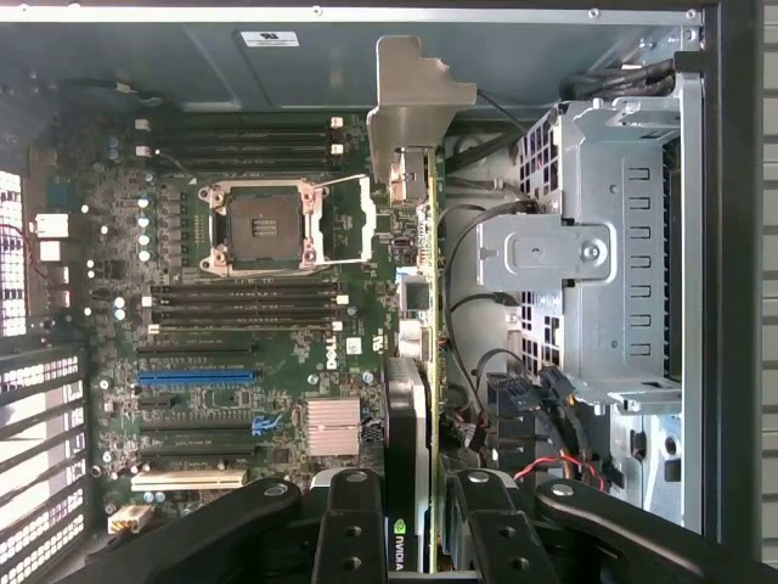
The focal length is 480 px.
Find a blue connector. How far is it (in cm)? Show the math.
Location: (165, 376)
Endpoints: (136, 378), (253, 376)
Size in pixels = sqrt((253 - 136)^2 + (378 - 376)^2) = 117 px
Real size: about 9.2 cm
Distance = focal length * real size / size in pixels = 480 * 9.2 / 117 = 37.7 cm
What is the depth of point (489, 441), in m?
0.340
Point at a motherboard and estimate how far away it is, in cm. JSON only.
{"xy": [249, 256], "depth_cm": 37.6}
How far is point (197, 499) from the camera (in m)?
0.381
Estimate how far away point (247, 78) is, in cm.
31.9
